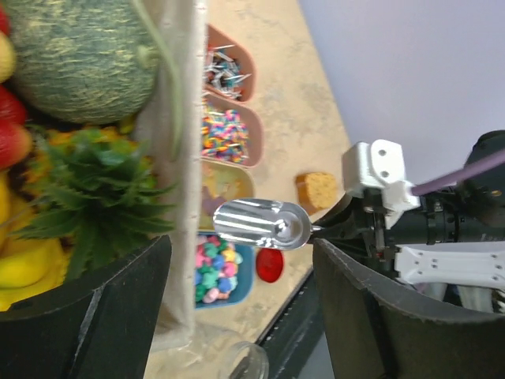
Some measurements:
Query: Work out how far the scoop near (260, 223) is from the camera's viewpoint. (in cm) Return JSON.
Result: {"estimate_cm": 35.6}
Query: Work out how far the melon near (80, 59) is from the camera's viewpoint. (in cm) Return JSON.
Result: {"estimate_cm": 21.6}
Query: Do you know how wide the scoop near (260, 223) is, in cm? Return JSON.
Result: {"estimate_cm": 5.6}
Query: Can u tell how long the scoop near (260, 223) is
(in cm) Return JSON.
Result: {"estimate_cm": 11.9}
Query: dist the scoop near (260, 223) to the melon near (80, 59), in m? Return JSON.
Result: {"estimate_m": 0.231}
